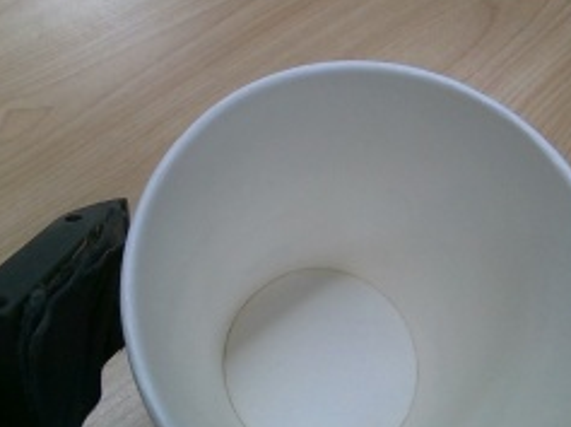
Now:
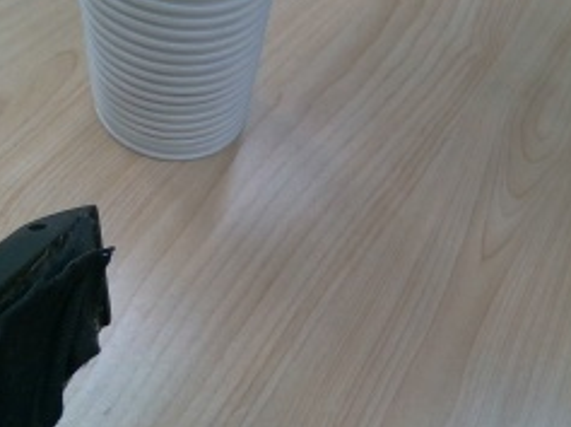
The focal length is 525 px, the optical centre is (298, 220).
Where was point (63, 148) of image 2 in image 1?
[563, 66]
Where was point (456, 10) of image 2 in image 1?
out of view
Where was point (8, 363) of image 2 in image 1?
on the gripper
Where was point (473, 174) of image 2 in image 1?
out of view
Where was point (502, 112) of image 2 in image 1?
out of view
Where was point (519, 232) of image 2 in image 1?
out of view
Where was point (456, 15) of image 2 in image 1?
out of view
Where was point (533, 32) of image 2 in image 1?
out of view
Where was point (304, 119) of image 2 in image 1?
out of view
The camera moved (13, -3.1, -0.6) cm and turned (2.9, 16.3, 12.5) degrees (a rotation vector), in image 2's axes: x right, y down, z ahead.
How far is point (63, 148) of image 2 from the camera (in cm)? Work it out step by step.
In image 1: (563, 66)
Lens distortion: small
Corrected for the turn = (563, 66) rotated by (-2.9, -16.3, -12.5) degrees = (362, 73)
Disparity in x = 362 - 63 = 299 px
Pixels from centre = 362 - 298 = 64 px
Depth = (focal length × move right - pixels from centre × move ahead) / disparity = (525 × 13 - 64 × (-0.6)) / 299 = (6825 - (-38.4)) / 299 = 6863.4 / 299 = 23.0 cm
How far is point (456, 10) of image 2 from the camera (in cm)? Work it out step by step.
In image 1: out of view, so can't triangulate
Estimated depth ≈ 34.6 cm
